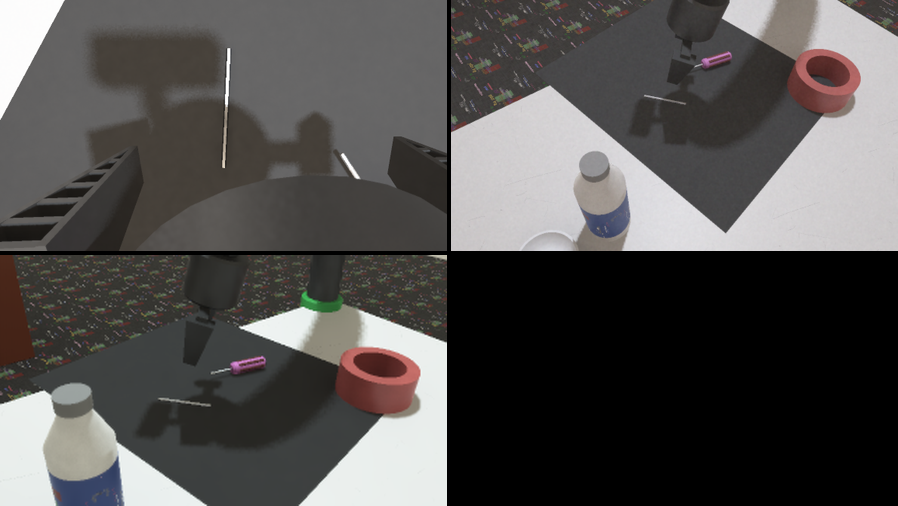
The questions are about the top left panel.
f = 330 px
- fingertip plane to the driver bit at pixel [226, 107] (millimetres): 81
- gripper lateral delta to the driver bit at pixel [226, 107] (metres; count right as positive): -0.018
